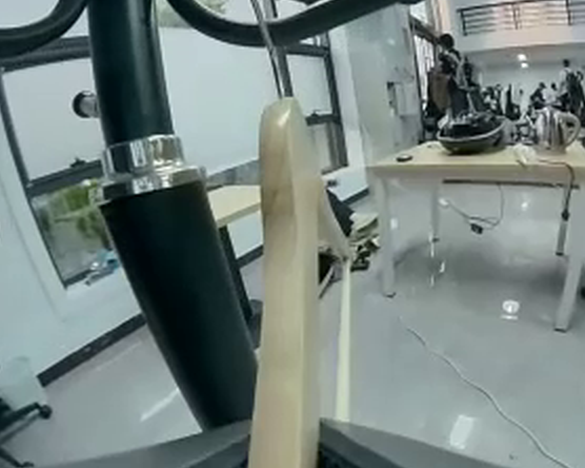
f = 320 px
The surface at <417, 281> — depth? Answer: 1.82m.
I want to know how far the surface at <362, 157> is from the pole at <133, 28>. Answer: 3.89m.
How far back from the pole at <133, 28> is the surface at <177, 361> along the optical axis? Answer: 0.04m.
Quick one: how much further out is the surface at <362, 157> than the surface at <55, 338>? Answer: 2.14m.
